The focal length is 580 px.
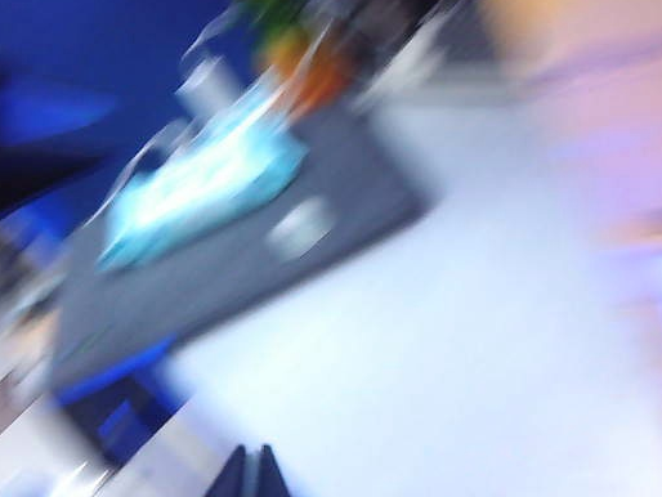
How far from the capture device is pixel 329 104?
72.0cm

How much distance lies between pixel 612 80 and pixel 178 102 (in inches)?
30.43

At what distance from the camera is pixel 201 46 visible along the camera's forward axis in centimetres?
82.1

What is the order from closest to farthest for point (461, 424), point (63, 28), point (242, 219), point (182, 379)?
point (461, 424) → point (182, 379) → point (242, 219) → point (63, 28)

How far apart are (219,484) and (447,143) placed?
21.17 inches

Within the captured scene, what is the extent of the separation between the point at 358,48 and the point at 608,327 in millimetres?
512

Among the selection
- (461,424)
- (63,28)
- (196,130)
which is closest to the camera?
(461,424)

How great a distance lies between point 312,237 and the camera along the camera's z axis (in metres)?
0.527

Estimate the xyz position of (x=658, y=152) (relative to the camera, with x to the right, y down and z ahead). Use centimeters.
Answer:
(6.9, -2.0, 12.7)

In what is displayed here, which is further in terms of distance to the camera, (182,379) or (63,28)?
(63,28)

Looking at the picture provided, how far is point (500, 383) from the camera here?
369 millimetres

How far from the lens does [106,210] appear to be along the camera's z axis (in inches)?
30.26

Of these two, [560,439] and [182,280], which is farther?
[182,280]

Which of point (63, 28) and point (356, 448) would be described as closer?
point (356, 448)

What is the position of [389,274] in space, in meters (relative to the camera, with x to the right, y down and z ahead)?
(0.048, 0.022, 0.485)

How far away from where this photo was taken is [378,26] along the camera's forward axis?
2.401ft

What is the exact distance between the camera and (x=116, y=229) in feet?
2.059

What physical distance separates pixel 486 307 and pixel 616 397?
0.105m

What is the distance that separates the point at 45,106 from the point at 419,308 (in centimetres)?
30.1

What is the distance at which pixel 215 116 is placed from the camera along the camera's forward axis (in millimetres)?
814

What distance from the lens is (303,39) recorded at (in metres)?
0.700

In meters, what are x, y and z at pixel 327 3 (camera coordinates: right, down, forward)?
(-0.004, -0.299, 0.705)

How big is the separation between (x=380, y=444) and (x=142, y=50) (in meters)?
0.626
